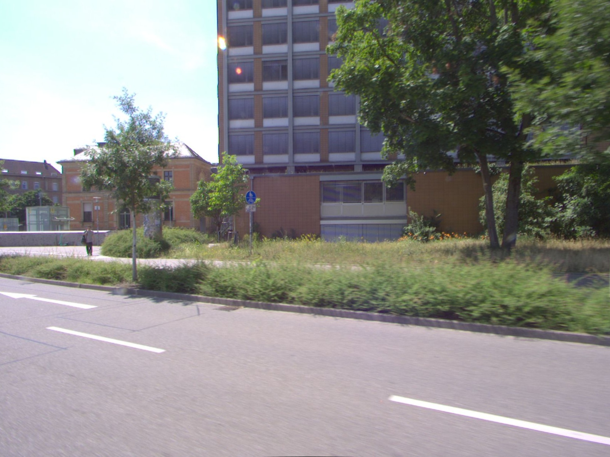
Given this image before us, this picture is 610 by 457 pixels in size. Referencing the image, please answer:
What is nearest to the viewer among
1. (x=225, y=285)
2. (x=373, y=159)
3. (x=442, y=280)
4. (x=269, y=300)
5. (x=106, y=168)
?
(x=442, y=280)

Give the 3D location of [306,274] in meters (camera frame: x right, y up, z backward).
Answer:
(0.03, -0.94, -7.98)

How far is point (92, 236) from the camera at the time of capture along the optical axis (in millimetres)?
22333

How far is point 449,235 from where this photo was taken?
73.2ft

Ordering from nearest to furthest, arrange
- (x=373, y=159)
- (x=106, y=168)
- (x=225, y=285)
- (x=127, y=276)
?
1. (x=225, y=285)
2. (x=106, y=168)
3. (x=127, y=276)
4. (x=373, y=159)

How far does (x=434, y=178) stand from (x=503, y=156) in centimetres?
1211

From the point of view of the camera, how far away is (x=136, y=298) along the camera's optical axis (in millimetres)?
9189

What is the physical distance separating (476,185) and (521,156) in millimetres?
11789

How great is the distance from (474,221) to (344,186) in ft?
28.5

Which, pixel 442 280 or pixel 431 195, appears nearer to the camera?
pixel 442 280

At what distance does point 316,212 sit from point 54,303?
18.7 meters

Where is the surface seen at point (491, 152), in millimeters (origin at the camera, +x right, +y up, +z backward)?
(6126, 2386, -12305)

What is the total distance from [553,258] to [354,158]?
1068 inches

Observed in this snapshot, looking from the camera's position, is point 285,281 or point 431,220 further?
point 431,220

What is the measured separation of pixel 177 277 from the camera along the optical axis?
32.9ft

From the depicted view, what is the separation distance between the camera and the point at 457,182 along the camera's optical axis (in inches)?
953

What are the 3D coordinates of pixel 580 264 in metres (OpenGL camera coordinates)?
(8.48, -1.07, -11.43)

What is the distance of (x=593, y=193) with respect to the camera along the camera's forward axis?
838 inches

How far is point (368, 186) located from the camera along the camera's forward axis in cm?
2824

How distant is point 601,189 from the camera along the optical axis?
22298 mm

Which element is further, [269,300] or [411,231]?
[411,231]

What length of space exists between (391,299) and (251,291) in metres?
3.24

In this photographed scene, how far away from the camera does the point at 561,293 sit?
6063mm
